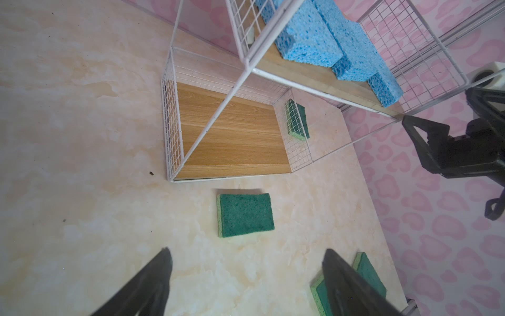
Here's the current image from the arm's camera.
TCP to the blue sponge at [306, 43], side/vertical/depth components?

1.6 inches to the right, then 3.9 inches up, then 3.3 inches forward

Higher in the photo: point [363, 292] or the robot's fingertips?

the robot's fingertips

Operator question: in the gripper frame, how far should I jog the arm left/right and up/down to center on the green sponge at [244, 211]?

0.2 inches to the left, then 5.8 inches down

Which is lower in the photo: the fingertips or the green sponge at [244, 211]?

the fingertips

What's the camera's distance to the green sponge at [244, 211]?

about 13.1 inches

